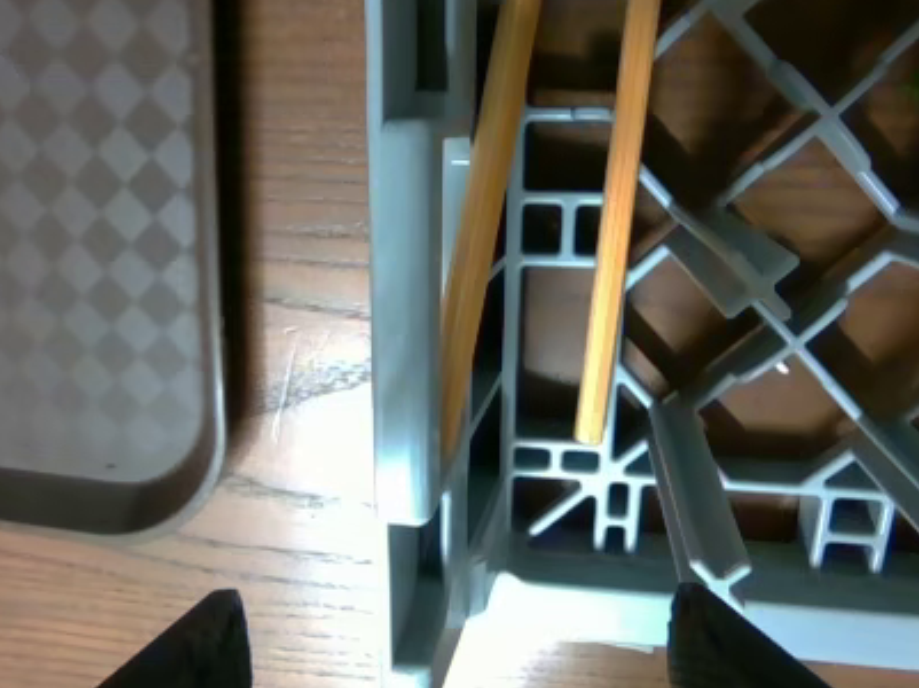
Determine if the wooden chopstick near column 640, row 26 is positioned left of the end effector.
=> No
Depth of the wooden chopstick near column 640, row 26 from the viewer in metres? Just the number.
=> 0.168
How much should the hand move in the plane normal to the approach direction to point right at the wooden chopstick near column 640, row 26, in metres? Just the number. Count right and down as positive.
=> [0.040, -0.074]
